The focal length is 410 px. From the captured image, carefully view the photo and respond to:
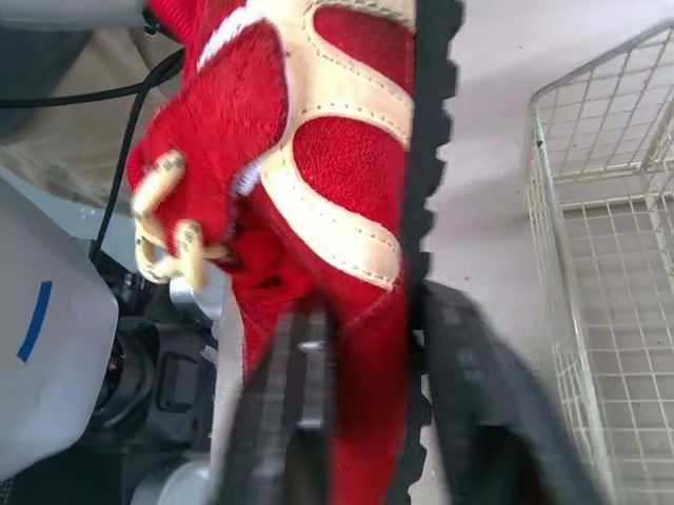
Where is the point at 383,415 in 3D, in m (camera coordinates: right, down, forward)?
(0.011, 0.035, 0.090)

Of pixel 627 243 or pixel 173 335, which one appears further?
pixel 173 335

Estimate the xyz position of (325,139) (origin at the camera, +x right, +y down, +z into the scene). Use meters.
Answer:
(-0.002, -0.022, 0.081)

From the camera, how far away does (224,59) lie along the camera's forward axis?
0.080 metres

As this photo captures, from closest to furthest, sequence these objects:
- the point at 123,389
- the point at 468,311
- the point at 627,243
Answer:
the point at 468,311
the point at 627,243
the point at 123,389

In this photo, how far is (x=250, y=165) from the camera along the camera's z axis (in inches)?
3.22

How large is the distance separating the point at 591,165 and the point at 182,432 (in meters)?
0.407

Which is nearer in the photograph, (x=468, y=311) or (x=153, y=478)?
(x=468, y=311)

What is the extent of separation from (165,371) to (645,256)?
39.0 cm

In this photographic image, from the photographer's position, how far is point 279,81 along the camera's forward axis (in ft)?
0.253

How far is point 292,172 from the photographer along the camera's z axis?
0.266 ft

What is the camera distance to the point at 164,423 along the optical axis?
1.236 ft

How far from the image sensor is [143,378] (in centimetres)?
36.9

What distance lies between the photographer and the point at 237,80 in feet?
0.257

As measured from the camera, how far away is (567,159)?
279mm

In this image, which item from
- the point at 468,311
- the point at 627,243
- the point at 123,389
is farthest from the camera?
the point at 123,389

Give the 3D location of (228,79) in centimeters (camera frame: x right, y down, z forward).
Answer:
(-2.1, -3.4, 7.9)

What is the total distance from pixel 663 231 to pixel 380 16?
0.252 metres

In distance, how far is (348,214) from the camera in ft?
0.267

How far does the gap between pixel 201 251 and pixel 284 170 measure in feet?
0.087

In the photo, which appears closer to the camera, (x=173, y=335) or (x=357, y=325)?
(x=357, y=325)
